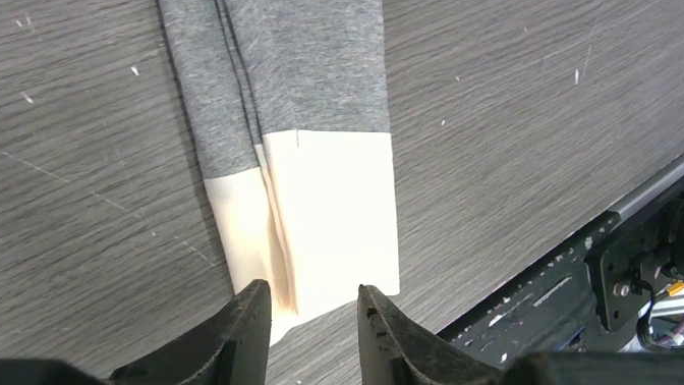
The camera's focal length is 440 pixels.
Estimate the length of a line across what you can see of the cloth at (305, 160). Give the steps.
True size ≈ 8.3 cm
Endpoints: (201, 168), (392, 154)
Size in the image = √((392 − 201)² + (168 − 154)²) = 192 px
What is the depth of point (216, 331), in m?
0.10
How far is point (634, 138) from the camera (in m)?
0.31
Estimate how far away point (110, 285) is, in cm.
16.0
